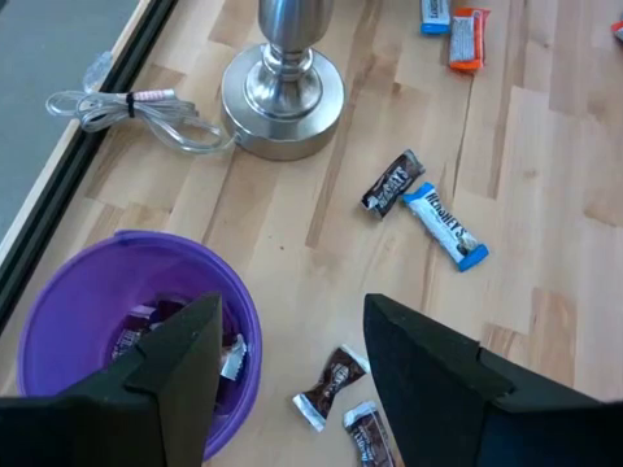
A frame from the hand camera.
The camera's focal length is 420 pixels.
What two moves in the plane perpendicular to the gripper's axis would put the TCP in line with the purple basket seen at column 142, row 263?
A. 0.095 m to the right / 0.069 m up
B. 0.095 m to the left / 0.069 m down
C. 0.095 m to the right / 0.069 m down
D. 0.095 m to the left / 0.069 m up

B

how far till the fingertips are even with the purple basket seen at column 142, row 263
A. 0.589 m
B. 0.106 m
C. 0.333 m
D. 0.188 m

D

